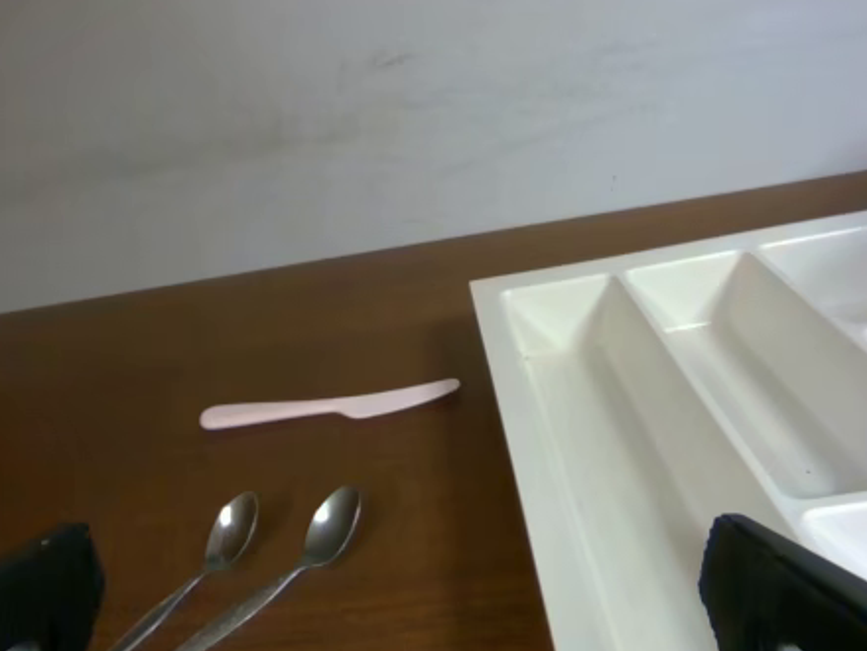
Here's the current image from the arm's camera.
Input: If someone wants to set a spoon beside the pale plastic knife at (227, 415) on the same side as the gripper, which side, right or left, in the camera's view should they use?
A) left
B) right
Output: B)
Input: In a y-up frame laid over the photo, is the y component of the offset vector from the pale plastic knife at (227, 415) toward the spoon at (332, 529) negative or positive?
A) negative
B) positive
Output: A)
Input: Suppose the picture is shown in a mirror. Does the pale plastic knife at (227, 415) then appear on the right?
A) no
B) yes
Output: B)
